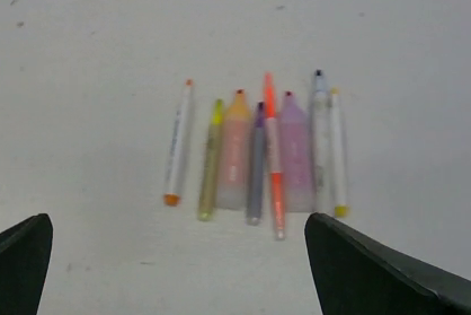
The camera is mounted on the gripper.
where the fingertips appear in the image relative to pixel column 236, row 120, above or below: below
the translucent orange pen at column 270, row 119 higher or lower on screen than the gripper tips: higher
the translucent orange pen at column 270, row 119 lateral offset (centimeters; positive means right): +7.7
